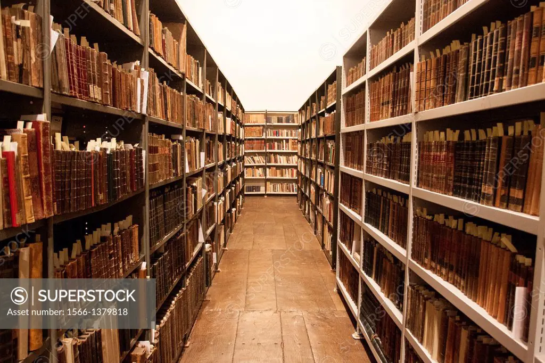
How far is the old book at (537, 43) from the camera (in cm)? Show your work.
Opposite edges: (536, 6), (536, 83)
True size ≈ 23.2 cm
Size in pixels = 83 - 6 = 77 px
Focal length ≈ 340 px
Distance from the camera = focal length · true size / size in pixels = 340 · 23.2 / 77 = 102.4 cm
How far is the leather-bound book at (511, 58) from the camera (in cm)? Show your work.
Opposite edges: (515, 18), (511, 89)
True size ≈ 23.0 cm
Size in pixels = √((515 - 511)² + (89 - 18)²) = 71 px
Distance from the camera = focal length · true size / size in pixels = 340 · 23.0 / 71 = 110.1 cm
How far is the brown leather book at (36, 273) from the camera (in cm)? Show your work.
Opposite edges: (36, 242), (36, 349)
True size ≈ 30.5 cm
Size in pixels = 349 - 242 = 107 px
Distance from the camera = focal length · true size / size in pixels = 340 · 30.5 / 107 = 96.9 cm
